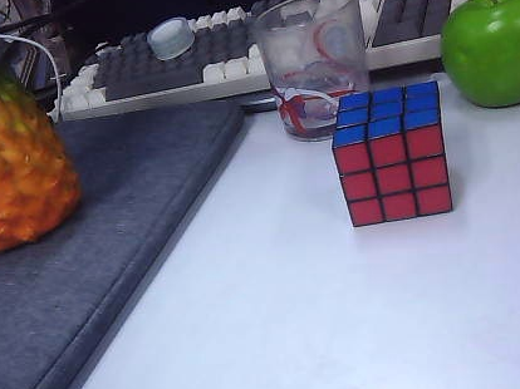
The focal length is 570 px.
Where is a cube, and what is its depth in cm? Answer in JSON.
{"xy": [390, 156], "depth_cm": 31.8}
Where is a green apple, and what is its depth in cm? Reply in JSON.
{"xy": [506, 38], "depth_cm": 36.8}
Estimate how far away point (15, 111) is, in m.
0.39
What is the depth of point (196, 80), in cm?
55.6
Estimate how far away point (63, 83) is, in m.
0.69
